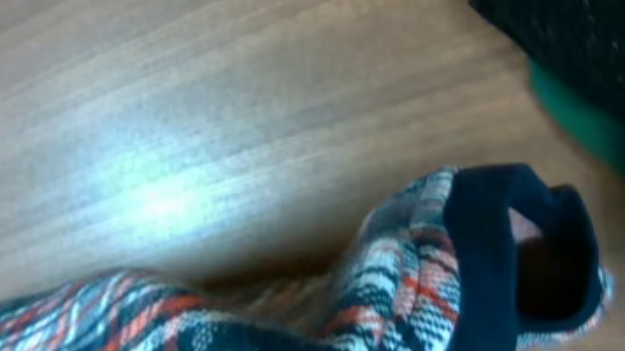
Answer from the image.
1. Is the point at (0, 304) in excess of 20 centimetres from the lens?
Yes.
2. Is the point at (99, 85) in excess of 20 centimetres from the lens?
Yes.
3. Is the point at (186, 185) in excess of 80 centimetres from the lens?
No.
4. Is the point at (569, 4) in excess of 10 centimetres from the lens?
Yes.
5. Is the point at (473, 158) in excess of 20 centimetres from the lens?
Yes.
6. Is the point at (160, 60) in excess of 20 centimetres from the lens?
Yes.
